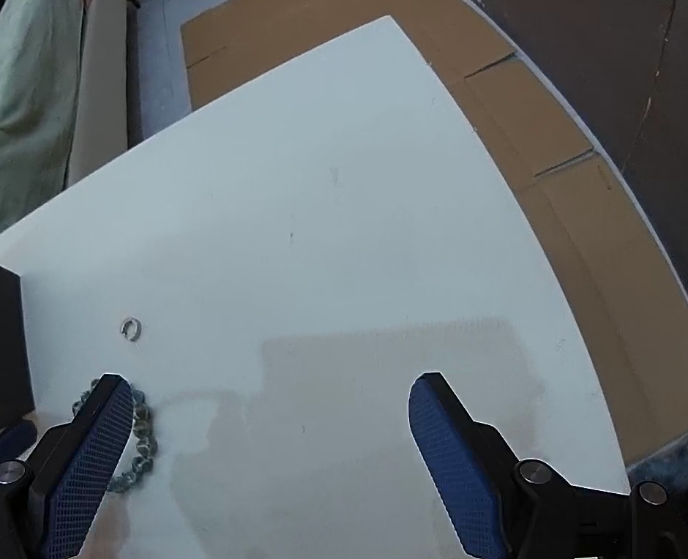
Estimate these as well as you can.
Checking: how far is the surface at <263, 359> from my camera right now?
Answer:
roughly 7.9 inches
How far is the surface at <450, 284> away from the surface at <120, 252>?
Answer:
roughly 7.7 inches
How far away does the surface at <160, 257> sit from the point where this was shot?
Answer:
roughly 9.5 inches
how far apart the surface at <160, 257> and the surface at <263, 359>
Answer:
roughly 3.7 inches
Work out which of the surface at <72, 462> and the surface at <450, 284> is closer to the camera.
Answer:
the surface at <72, 462>
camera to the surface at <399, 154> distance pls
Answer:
roughly 8.5 inches
